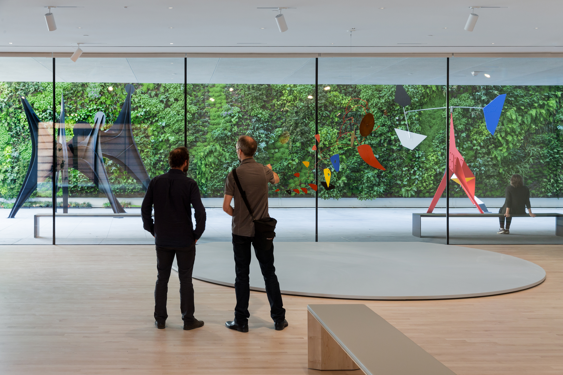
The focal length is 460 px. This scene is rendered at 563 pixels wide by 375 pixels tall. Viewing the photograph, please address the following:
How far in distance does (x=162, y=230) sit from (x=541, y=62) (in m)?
7.55

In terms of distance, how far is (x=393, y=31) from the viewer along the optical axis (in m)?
6.57

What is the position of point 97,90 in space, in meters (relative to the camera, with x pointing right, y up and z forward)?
(-3.15, 1.66, 7.88)

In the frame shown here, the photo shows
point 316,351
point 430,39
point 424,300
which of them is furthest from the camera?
point 430,39

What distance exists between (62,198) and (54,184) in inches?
11.4

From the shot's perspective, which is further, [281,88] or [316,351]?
[281,88]

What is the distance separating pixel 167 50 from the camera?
303 inches

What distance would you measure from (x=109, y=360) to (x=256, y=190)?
5.17ft

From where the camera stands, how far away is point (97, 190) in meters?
7.89

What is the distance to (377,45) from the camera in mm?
7402

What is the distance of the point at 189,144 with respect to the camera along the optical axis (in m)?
8.02

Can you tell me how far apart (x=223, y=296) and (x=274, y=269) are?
1216 mm

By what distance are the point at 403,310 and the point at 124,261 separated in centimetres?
402

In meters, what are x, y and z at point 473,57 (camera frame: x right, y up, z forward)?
(3.34, 2.28, 8.03)

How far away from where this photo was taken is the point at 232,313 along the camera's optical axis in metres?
4.16

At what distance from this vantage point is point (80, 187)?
310 inches

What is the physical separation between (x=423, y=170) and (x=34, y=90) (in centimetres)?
688

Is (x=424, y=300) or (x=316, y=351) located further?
(x=424, y=300)

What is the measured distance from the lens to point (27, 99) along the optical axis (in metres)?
7.86

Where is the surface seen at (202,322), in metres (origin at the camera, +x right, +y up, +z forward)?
(-0.65, -1.12, 3.80)

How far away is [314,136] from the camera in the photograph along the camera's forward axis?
8078mm

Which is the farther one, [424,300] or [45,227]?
[45,227]

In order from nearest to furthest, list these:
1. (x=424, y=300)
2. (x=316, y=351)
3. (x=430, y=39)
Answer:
(x=316, y=351)
(x=424, y=300)
(x=430, y=39)
